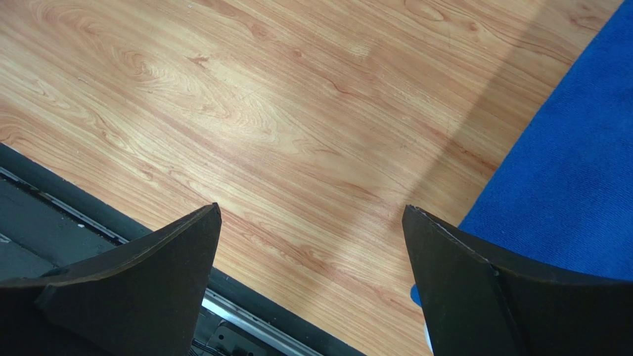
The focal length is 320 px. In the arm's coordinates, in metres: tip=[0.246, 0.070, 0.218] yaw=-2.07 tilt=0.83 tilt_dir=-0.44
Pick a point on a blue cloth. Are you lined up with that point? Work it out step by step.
Blue cloth: at (552, 209)
Spot straight below the gripper: (325, 182)
Gap right in the picture ≈ 0.153 m
Gap up in the picture ≈ -0.008 m
Picture right, in the arm's axes = (cos(yaw), sin(yaw)) = (cos(-2.07), sin(-2.07)) = (-0.479, -0.878)
Picture up, in the arm's axes = (-sin(yaw), cos(yaw)) = (0.878, -0.479)
Move = gap right × picture right + gap up × picture up = 0.153 × (-0.479, -0.878) + (-0.008) × (0.878, -0.479) = (-0.080, -0.131) m
Goal = tip + move = (0.246, 0.070) + (-0.080, -0.131) = (0.166, -0.061) m
Length of the move = √((-0.080)² + (-0.131)²) = 0.153 m
Lined up (within 0.02 m)? 0.153 ≥ 0.02, so no
